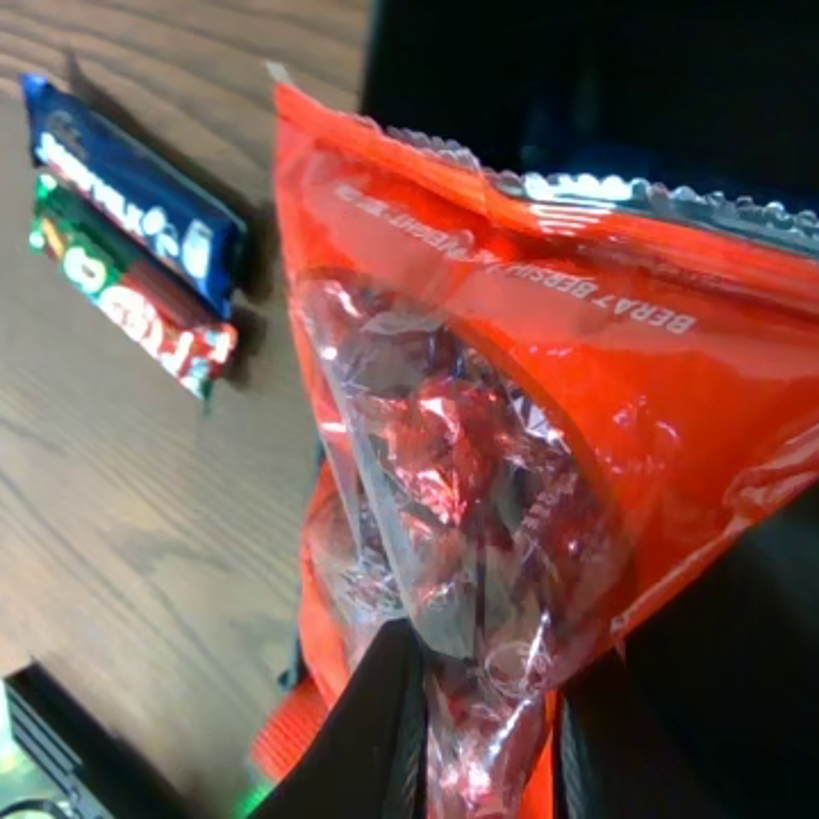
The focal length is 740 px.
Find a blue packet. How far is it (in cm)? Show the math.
Position in the image: (169, 214)
Edge pixels: (108, 217), (158, 158)
Size in the image = √((158 - 108)² + (217 - 158)²) = 77 px
Physical size ≈ 3.0 cm
Depth = focal length × physical size / size in the image = 740 × 3.0 / 77 = 28.8 cm
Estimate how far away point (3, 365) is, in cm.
43.1
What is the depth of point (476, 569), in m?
0.080
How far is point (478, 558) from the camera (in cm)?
8.1
